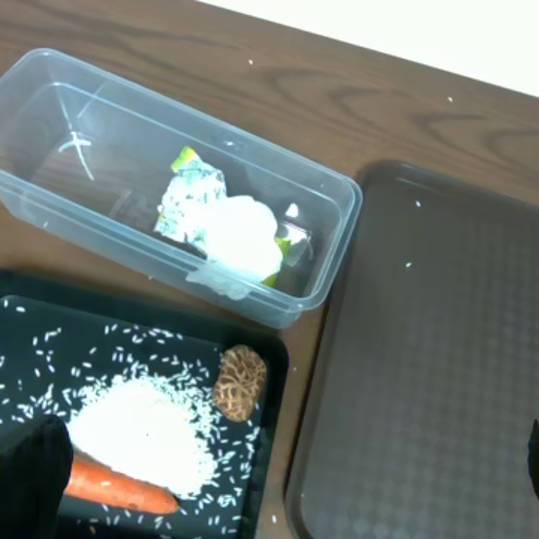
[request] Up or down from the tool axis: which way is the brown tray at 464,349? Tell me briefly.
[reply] It's down in the gripper's frame.
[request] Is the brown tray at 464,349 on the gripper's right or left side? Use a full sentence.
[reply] With the gripper as reference, the brown tray at 464,349 sits to the right.
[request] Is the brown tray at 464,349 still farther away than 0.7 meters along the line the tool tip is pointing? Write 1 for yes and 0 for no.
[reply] 0
